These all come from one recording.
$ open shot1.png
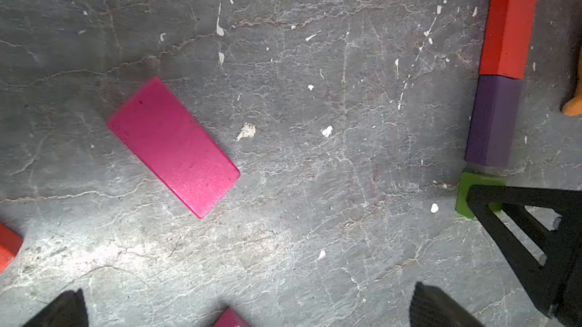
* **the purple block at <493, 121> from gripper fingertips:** 0.227 meters
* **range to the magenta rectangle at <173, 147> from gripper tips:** 0.077 meters
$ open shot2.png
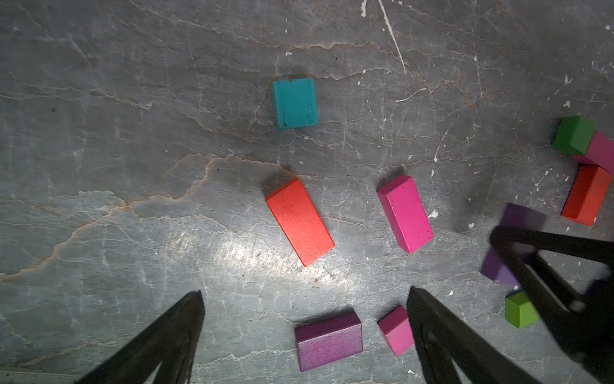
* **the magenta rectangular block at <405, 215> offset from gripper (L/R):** Right 0.086 meters
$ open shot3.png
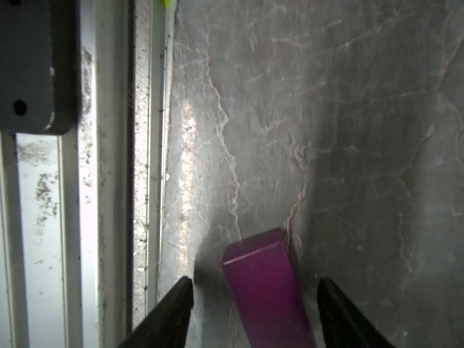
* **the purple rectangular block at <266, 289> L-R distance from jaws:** Right 0.002 meters
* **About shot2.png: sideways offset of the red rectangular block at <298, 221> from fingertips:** Left 0.006 meters
